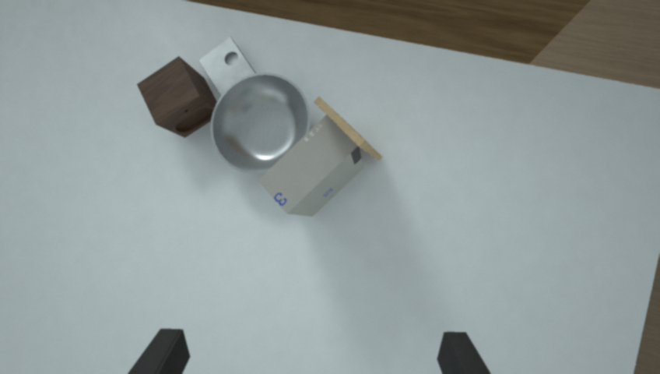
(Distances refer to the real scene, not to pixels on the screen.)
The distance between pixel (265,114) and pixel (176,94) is 11 centimeters.
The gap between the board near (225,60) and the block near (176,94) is 1 centimeter.
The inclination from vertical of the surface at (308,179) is 90°.
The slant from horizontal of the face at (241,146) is 35°.
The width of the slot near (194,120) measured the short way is 3 centimeters.
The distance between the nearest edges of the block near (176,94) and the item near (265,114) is 1 centimeter.
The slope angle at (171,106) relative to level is 0°.
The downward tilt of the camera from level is 78°.
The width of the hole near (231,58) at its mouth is 2 centimeters.
